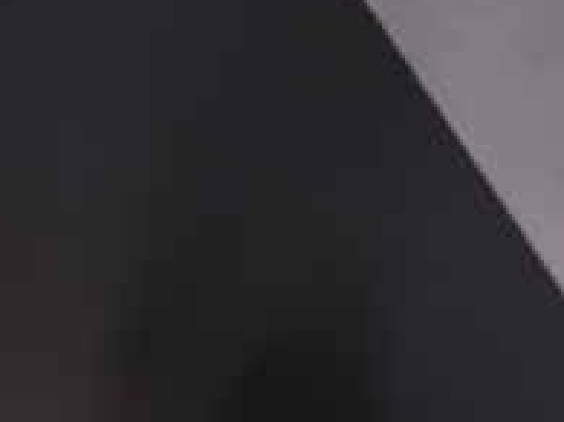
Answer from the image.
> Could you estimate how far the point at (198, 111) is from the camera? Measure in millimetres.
~228 millimetres
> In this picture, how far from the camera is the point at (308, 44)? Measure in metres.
~0.229 metres
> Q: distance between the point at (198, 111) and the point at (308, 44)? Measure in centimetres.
~2.6 centimetres
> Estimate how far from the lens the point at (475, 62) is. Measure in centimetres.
~23.1 centimetres
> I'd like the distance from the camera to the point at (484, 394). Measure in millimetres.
~223 millimetres
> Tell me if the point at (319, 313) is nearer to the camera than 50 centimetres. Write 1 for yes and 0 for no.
1
